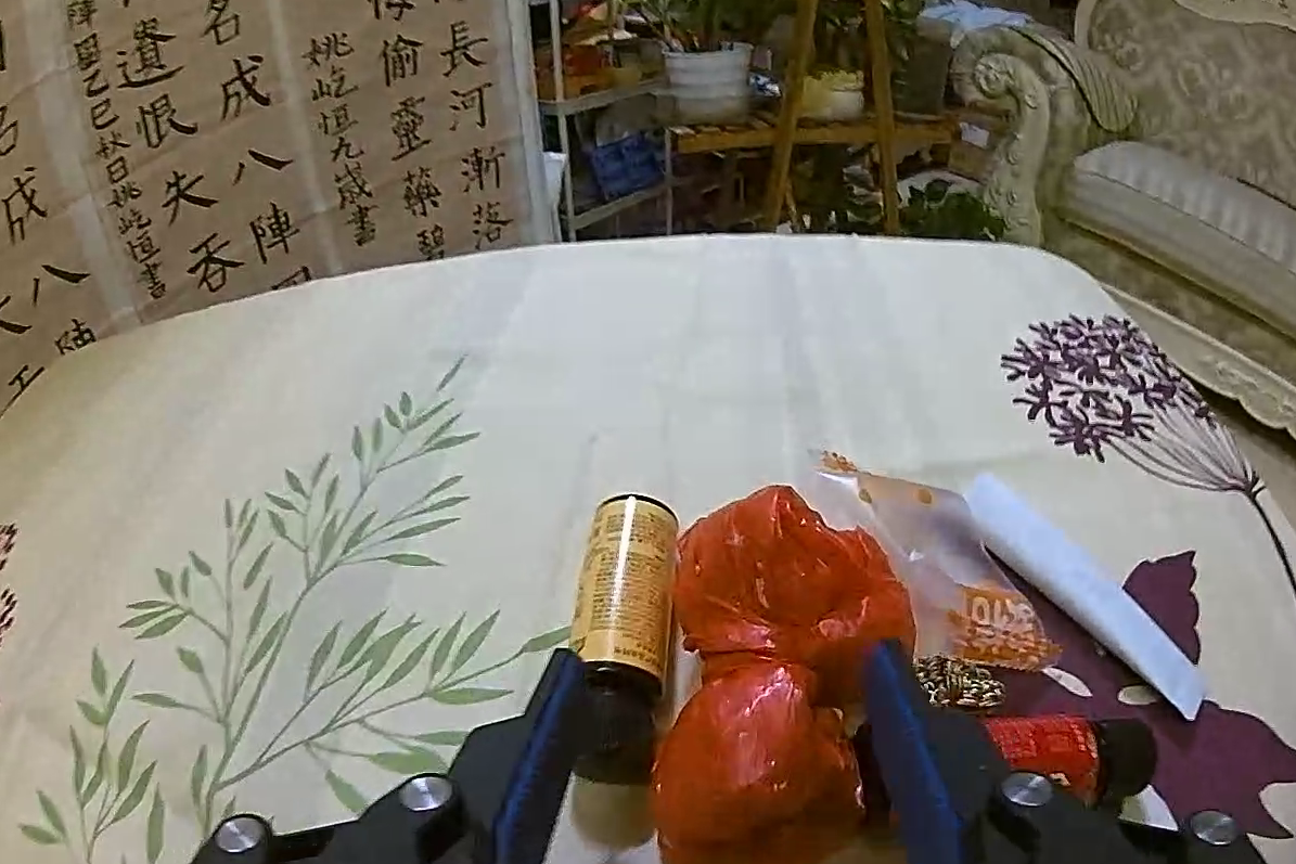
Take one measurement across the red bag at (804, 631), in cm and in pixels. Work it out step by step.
Physical span ≈ 4.7 cm
Opposite edges: (732, 504), (845, 704)
Span in the image = √((845 − 732)² + (704 − 504)²) = 230 px
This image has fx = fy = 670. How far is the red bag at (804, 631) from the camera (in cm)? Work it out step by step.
Depth = focal length × physical span ÷ span in the image = 670 × 4.7 ÷ 230 = 13.7 cm
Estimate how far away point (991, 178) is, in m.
1.350
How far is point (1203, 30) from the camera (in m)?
1.158
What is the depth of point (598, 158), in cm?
119.5
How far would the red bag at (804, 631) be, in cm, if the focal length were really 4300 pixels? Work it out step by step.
Depth = focal length × physical span ÷ span in the image = 4300 × 4.7 ÷ 230 = 87.9 cm
